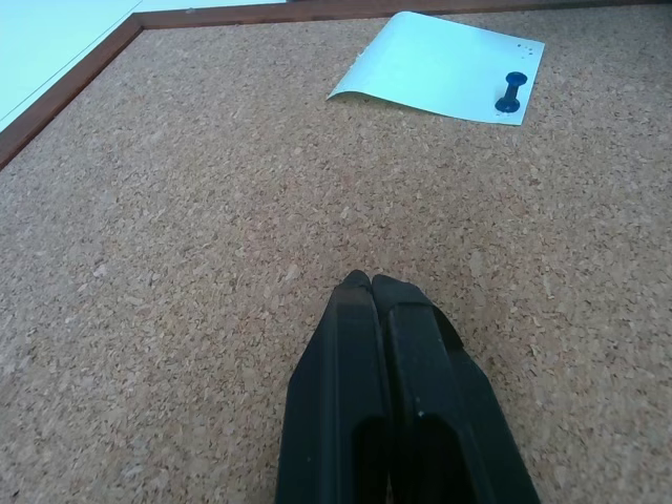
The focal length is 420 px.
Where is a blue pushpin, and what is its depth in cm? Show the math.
Location: (507, 104)
Endpoints: (505, 111), (516, 72)
Size in the image = √((516 - 505)² + (111 - 72)²) = 41 px
Physical size ≈ 1.3 cm
Distance = focal length × physical size / size in the image = 420 × 1.3 / 41 = 13.3 cm
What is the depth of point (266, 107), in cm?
16.7
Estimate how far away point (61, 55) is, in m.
0.27
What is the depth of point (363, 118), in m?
0.15
